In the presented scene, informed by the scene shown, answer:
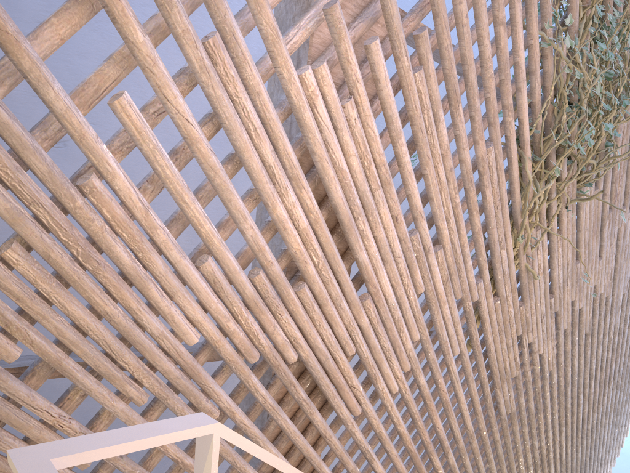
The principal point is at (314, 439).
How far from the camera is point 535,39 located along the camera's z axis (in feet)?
4.73

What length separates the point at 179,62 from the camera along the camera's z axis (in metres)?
2.19

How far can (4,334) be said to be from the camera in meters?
0.82

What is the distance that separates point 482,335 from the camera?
178 inches

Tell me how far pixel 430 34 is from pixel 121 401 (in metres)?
1.17

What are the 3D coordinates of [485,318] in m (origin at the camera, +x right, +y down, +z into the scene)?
(0.63, -0.45, 1.88)

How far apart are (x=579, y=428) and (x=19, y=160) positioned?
3633 millimetres

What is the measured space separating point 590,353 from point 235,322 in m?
2.66

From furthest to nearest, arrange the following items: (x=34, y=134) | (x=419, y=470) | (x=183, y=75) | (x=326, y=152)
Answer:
1. (x=419, y=470)
2. (x=326, y=152)
3. (x=183, y=75)
4. (x=34, y=134)

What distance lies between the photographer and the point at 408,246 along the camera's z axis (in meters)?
1.39

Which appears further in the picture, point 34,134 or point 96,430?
point 96,430

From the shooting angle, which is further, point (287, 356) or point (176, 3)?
point (287, 356)

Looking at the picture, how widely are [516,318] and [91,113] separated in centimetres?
193

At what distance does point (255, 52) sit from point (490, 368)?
6.03 ft

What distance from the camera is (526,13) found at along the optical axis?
140cm

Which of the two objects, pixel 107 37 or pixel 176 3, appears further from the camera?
pixel 107 37

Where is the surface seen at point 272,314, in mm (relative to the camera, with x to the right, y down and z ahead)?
(-98, -287, 1155)

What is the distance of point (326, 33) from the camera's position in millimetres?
1062

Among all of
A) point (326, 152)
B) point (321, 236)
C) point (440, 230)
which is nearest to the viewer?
point (326, 152)

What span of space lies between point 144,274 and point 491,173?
1187mm

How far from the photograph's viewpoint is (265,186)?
993 mm

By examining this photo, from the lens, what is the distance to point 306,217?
1099 millimetres

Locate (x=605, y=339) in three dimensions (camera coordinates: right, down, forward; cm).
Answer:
(181, -63, 316)
